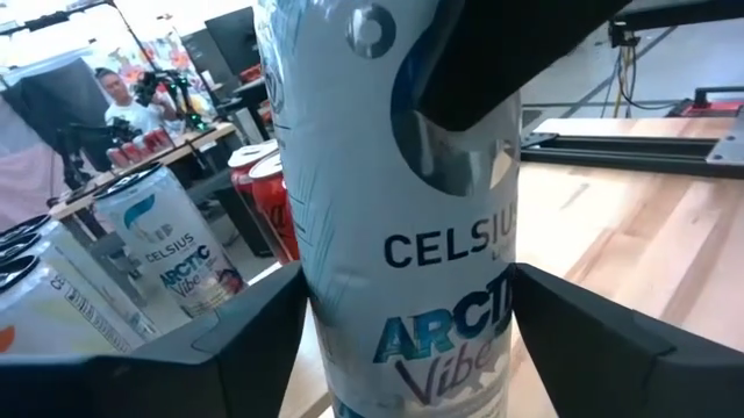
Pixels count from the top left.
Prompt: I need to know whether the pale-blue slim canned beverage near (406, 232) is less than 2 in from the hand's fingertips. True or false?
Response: True.

